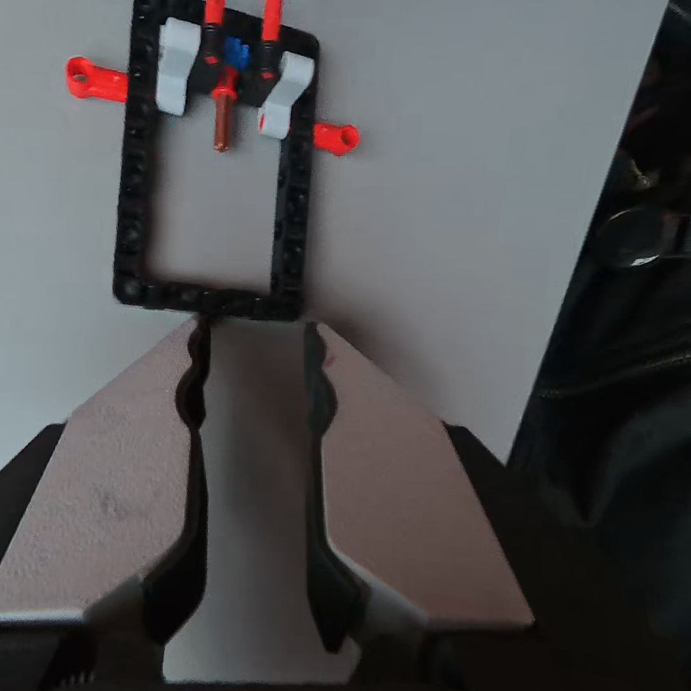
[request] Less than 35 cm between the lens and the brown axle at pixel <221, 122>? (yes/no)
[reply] yes
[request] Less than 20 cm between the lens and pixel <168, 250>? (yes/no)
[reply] yes
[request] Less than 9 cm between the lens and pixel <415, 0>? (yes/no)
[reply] no
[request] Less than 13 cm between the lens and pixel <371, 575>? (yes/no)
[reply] yes
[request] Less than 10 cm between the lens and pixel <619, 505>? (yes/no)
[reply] no
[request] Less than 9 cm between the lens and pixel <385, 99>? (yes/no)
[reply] no
